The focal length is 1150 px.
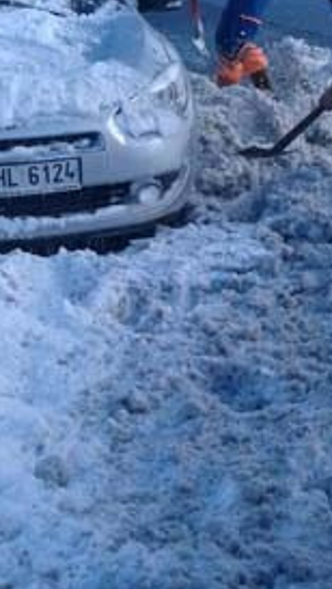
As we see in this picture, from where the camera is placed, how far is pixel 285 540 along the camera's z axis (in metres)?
2.98

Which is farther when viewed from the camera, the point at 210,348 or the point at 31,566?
the point at 210,348

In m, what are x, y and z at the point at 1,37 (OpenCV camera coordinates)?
(-0.84, -1.32, 5.80)

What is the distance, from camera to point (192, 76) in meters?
8.51

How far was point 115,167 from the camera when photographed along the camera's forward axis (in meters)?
5.06

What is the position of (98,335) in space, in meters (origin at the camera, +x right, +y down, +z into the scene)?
(-0.25, 0.15, 4.19)

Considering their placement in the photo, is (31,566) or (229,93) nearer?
(31,566)

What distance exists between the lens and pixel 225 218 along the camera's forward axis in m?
5.45

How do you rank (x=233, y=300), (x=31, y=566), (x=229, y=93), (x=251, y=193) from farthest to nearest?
1. (x=229, y=93)
2. (x=251, y=193)
3. (x=233, y=300)
4. (x=31, y=566)

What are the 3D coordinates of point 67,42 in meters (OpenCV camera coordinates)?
(-0.50, -1.30, 5.84)

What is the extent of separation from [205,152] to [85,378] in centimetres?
271

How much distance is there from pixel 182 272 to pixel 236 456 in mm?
1426

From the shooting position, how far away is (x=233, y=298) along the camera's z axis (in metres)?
4.48

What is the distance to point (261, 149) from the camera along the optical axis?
6298mm

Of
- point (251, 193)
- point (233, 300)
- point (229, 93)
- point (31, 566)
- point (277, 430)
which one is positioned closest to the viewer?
point (31, 566)

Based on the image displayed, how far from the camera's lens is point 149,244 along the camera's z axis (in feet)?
16.8

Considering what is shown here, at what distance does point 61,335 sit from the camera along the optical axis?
13.7 ft

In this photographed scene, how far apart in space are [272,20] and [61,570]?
1077cm

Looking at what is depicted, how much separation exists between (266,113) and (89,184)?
244 cm

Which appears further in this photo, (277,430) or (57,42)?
(57,42)

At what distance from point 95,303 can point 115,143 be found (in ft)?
3.16

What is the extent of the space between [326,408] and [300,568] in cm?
85

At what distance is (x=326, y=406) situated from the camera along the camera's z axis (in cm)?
364
